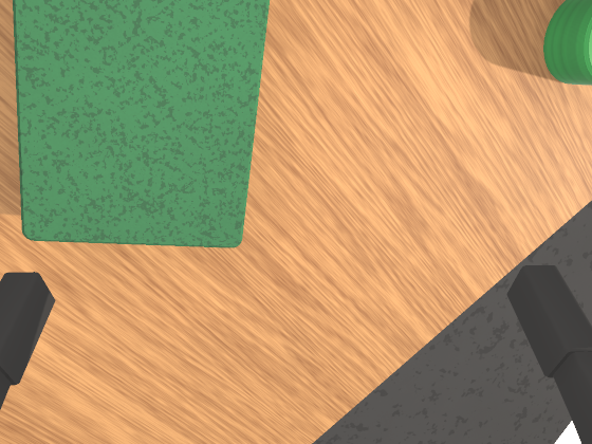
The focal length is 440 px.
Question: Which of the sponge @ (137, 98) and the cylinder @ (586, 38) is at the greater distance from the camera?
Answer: The cylinder

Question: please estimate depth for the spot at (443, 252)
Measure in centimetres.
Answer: 22.0 centimetres

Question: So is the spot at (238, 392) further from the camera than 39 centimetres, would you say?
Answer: No

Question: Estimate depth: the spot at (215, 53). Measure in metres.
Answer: 0.140 metres

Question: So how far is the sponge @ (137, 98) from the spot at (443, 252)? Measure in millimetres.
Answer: 156 millimetres

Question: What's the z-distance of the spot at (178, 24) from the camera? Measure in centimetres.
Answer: 13.4 centimetres

